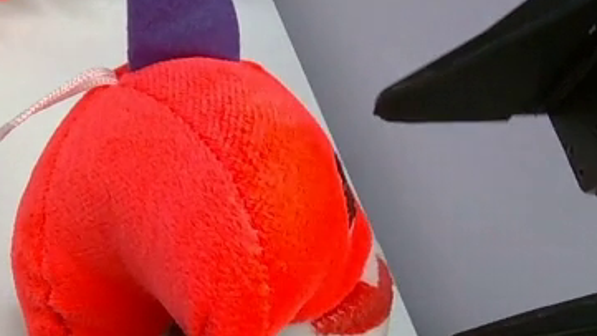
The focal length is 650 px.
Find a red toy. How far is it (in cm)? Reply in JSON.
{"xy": [187, 201], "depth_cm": 11.6}
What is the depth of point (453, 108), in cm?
23.4
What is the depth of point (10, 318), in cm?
34.8
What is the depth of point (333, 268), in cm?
13.6
